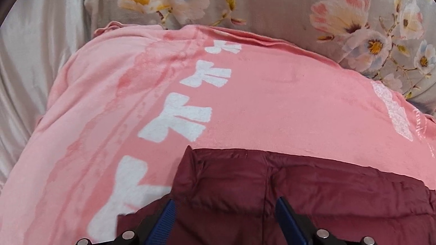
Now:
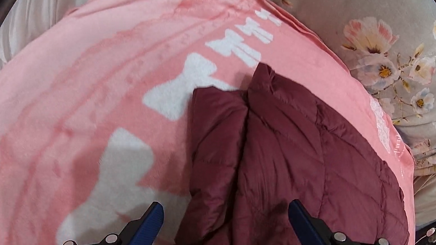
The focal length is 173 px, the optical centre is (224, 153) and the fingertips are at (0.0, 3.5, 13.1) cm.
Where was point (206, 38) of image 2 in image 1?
[142, 122]
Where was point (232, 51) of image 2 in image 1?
[169, 129]
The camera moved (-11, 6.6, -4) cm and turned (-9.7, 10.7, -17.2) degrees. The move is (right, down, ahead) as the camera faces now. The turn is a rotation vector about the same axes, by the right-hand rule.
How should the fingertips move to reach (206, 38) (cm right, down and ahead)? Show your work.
Same point in image 1: (142, 122)
Lens distortion: large, but it has little effect on this depth
Without the rotation = (142, 122) rotated by (9.7, -10.7, 17.2) degrees = (112, 52)
Disparity in x = 112 - 206 = -94 px
Pixels from centre = 112 - 224 = -112 px
Depth = (focal length * move right - pixels from centre * move ahead) / disparity = (173 * (-11) - (-112) * (-4)) / (-94) = (-1903 - 448) / (-94) = -2351 / (-94) = 25.0 cm
Right of the camera ≈ -3.2 cm
Down from the camera ≈ -19.7 cm
Offset = (right, down, depth) - fingertips = (-3.2, -19.7, 25.0) - (0.0, 3.5, 13.1) = (-3.2, -23.2, 11.9) cm
Between the fingers? no
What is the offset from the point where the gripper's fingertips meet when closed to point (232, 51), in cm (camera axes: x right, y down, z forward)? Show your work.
Same point in image 1: (169, 129)
Lens distortion: large, but it has little effect on this depth
Without the rotation = (169, 129) rotated by (9.7, -10.7, 17.2) degrees = (143, 72)
Disparity in x = 143 - 232 = -89 px
Pixels from centre = 143 - 224 = -81 px
Depth = (focal length * move right - pixels from centre * move ahead) / disparity = (173 * (-11) - (-81) * (-4)) / (-89) = (-1903 - 324) / (-89) = -2227 / (-89) = 25.0 cm
Right of the camera ≈ 1.2 cm
Down from the camera ≈ -16.7 cm
Offset = (right, down, depth) - fingertips = (1.2, -16.7, 25.0) - (0.0, 3.5, 13.1) = (1.2, -20.2, 11.9) cm
Between the fingers? no
